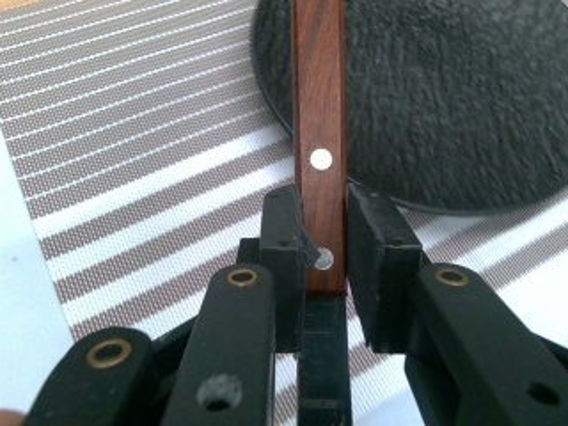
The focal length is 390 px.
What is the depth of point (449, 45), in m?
0.24
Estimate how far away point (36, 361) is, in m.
0.17
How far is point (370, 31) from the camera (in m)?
0.24
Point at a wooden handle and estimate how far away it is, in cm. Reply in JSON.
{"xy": [322, 93], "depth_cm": 10.2}
